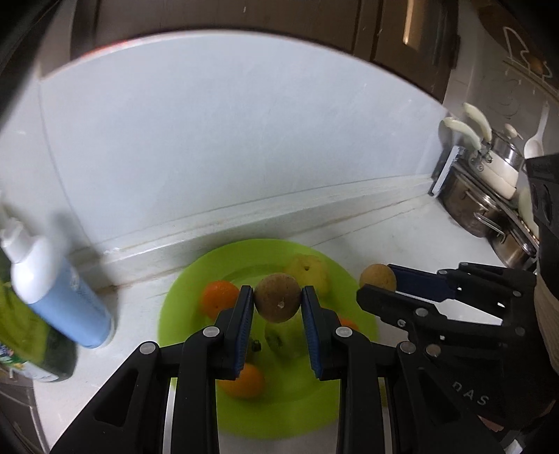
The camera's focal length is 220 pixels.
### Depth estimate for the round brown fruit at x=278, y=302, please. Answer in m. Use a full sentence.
The round brown fruit at x=278, y=302 sits 0.107 metres from the camera.

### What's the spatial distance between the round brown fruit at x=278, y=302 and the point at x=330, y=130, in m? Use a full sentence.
The distance of the round brown fruit at x=278, y=302 from the point at x=330, y=130 is about 0.212 metres.

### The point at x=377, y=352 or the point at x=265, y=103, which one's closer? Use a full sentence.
Of the point at x=265, y=103 and the point at x=377, y=352, the lower depth value goes to the point at x=377, y=352.

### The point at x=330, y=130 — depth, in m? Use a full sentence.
The distance from the camera to the point at x=330, y=130 comes out to 0.229 metres.

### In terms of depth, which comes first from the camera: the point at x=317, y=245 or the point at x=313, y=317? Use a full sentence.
Depth-wise, of the point at x=317, y=245 and the point at x=313, y=317, the nearer is the point at x=313, y=317.

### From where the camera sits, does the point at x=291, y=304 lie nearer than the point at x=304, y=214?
Yes

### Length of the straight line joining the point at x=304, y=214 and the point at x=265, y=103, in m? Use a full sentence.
The actual distance between the point at x=304, y=214 and the point at x=265, y=103 is close to 0.159 metres.

